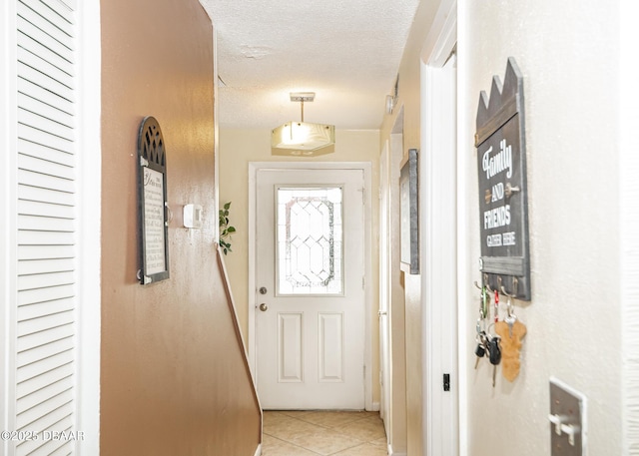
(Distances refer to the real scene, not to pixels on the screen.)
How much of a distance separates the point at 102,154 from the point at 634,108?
1.11 meters

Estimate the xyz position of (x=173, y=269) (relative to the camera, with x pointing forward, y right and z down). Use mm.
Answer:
(1890, -495, 142)

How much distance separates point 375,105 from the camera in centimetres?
395

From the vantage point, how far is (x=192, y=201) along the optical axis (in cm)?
218

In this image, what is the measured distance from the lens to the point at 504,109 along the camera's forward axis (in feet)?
3.33

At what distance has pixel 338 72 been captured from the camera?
3227mm

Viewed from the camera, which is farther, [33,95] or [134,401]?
[134,401]

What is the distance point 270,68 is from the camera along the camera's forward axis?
10.3 feet

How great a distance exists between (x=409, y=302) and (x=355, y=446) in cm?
160

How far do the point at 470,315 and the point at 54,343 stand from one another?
36.7 inches

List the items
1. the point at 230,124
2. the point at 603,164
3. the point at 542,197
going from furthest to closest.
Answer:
the point at 230,124
the point at 542,197
the point at 603,164

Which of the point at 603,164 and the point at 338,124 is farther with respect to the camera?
the point at 338,124

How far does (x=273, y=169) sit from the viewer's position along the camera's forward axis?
15.6ft

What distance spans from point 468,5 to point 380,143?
130 inches

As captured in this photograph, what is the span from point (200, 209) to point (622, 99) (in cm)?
173

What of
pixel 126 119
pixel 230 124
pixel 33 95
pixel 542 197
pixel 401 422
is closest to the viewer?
pixel 542 197

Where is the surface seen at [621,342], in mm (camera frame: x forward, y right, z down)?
(649, 351, 134)

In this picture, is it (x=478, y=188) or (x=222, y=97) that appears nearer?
(x=478, y=188)

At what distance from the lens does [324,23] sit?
2512 millimetres

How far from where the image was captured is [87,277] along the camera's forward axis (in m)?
1.28

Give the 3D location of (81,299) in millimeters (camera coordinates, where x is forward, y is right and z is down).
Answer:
(1271, -543, 164)

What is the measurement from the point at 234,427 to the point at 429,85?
6.39 ft

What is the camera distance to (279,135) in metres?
3.31
